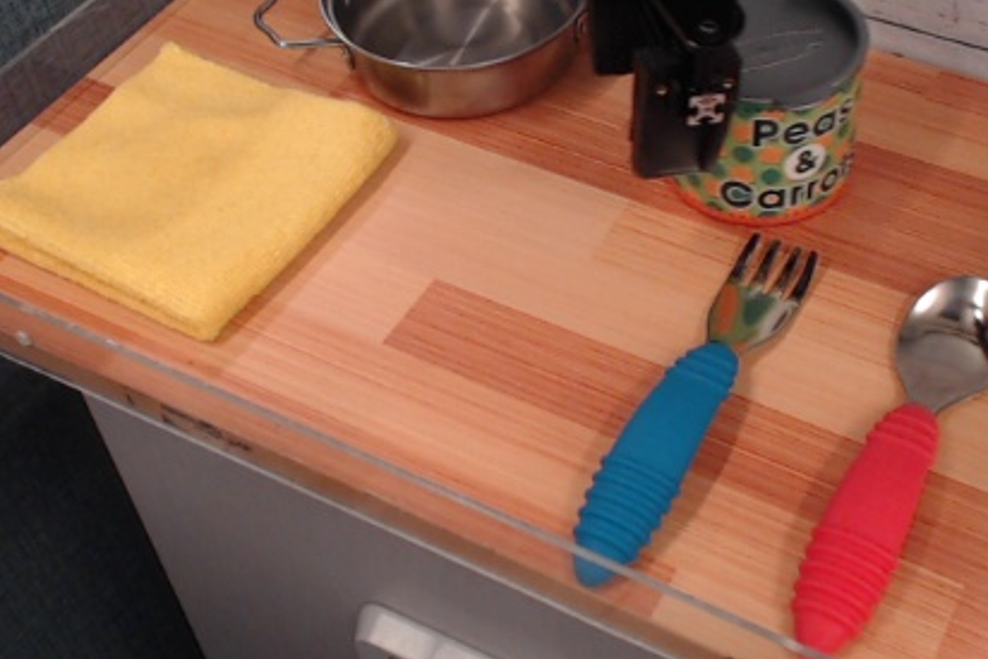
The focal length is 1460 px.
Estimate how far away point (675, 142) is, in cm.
43.8
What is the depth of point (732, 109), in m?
0.423
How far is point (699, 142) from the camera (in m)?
0.441
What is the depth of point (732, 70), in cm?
41.3
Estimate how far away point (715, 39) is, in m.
0.393
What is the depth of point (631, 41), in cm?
48.6
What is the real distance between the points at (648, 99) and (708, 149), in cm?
3.6
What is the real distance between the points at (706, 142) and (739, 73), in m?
0.033
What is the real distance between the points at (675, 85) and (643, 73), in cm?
1.0
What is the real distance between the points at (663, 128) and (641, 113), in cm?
0.9
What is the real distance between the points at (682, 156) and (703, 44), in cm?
5.7
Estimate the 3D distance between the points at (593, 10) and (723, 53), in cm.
7.6
